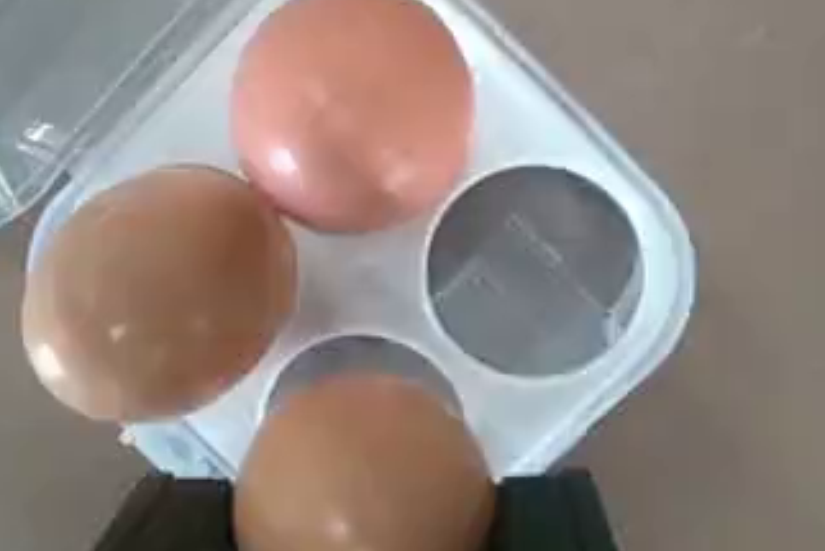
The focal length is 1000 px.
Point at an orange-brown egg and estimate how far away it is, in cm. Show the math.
Pixel: (362, 490)
Endpoints: (234, 518), (490, 518)
Apparent size = 490 - 234 = 256 px
Real size ~ 3.2 cm
Depth = focal length * real size / apparent size = 1000 * 3.2 / 256 = 12.5 cm
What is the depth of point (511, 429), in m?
0.19
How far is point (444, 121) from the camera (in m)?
0.17
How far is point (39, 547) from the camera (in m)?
0.23
